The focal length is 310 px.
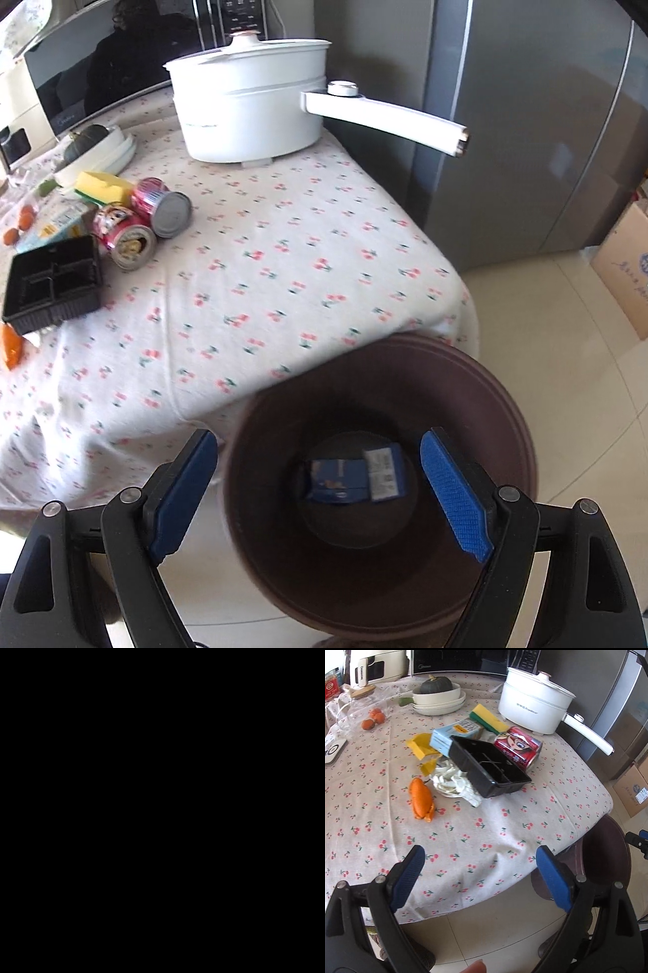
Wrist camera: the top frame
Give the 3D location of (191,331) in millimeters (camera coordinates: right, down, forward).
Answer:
(-106, 4, 229)

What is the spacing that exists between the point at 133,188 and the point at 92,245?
0.264ft

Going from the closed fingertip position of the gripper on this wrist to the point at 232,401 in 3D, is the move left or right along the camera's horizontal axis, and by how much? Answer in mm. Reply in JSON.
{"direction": "left", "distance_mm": 66}

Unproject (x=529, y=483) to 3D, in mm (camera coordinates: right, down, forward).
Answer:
(173, 128, 189)

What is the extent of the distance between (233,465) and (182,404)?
6.0 cm

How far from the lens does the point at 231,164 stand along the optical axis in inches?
15.47

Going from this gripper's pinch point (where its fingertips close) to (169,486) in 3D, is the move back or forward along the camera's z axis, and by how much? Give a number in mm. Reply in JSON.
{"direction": "back", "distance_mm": 56}

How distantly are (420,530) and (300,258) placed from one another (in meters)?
0.40

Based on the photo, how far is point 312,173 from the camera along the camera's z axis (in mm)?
369

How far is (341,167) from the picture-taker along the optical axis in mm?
380

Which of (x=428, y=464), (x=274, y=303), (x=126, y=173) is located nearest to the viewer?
(x=428, y=464)

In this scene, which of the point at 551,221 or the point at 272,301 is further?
the point at 551,221

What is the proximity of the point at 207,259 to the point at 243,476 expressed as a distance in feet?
0.65

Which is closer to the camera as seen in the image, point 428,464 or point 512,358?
point 428,464

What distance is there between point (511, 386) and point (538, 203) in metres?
0.39

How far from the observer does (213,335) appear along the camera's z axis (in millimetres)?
226

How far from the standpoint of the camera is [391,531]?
1.277ft

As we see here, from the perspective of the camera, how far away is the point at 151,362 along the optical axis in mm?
212

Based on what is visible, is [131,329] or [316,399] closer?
[131,329]

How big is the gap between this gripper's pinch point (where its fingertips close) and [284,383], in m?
0.12

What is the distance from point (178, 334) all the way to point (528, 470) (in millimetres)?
313

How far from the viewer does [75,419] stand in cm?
18.0

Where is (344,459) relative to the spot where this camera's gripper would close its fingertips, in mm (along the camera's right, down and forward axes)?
(32, 161, 315)

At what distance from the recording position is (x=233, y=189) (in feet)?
1.15

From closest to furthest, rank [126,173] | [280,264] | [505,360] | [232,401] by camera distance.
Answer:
[232,401], [280,264], [126,173], [505,360]

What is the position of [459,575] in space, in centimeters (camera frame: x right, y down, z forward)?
(12.8, 22.7, 19.1)

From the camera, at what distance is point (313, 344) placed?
0.22m
